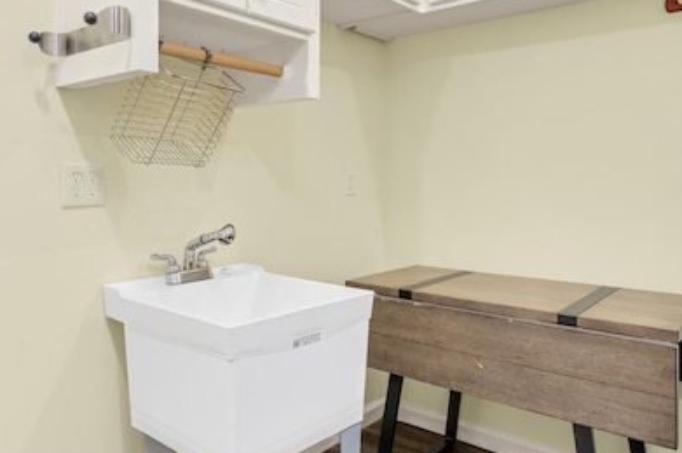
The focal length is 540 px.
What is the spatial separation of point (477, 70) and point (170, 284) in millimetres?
1639

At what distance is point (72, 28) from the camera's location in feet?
4.63

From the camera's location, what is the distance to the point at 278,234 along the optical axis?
2.21 m

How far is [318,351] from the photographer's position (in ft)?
4.66

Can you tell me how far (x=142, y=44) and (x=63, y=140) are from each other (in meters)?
0.45

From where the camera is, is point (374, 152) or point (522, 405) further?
point (374, 152)

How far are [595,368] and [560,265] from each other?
0.73 metres

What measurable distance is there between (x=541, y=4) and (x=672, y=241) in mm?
1055

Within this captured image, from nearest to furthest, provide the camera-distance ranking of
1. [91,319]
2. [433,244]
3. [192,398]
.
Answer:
1. [192,398]
2. [91,319]
3. [433,244]

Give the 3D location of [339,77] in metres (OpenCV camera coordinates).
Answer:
(-0.01, -0.70, 2.46)

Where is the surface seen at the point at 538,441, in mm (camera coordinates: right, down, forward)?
(836, 903, 2371)

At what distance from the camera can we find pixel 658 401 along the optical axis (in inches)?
58.9

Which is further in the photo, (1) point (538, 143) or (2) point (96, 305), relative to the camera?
(1) point (538, 143)

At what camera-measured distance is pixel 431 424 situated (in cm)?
269

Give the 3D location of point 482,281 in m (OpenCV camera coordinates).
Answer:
(0.57, 0.22, 2.21)

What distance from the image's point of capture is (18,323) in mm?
1448

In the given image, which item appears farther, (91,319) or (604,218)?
(604,218)

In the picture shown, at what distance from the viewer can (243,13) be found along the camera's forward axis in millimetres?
1446

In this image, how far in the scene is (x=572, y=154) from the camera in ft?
7.20

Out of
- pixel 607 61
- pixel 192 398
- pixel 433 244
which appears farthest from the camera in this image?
pixel 433 244

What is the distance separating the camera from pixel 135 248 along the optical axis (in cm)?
171

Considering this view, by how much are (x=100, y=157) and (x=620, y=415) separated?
1666 mm

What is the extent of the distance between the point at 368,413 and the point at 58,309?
1644mm
